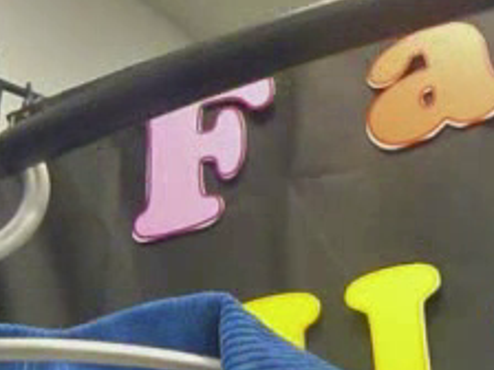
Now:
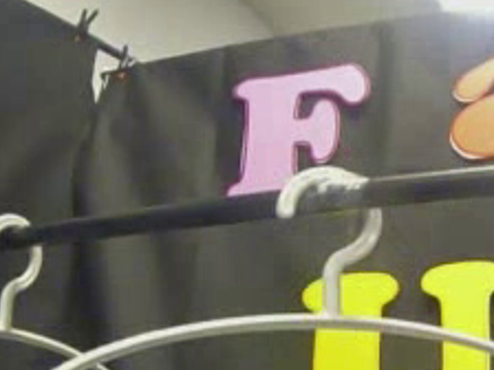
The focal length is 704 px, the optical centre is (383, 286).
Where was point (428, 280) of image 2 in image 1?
[353, 294]
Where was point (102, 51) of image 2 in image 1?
[6, 92]
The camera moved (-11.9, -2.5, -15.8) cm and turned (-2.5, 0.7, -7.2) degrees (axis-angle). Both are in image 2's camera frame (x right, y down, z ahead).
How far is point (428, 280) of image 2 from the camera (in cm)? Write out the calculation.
In image 1: (353, 294)
Lens distortion: small
Without the rotation = (353, 294) rotated by (2.5, -0.7, 7.2) degrees = (346, 259)
Parallax in x = 346 - 428 = -82 px
Pixels from centre = 346 - 383 = -37 px
Depth = (focal length · move right - pixels from centre · move ahead) / parallax = (704 · (-11.9) - (-37) · (-15.8)) / (-82) = (-8377.6 - 584.6) / (-82) = -8962.2 / (-82) = 109.3 cm
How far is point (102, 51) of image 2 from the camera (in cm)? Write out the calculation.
In image 1: (6, 92)
Lens distortion: too large to triangulate
Estimated depth ≈ 147.8 cm
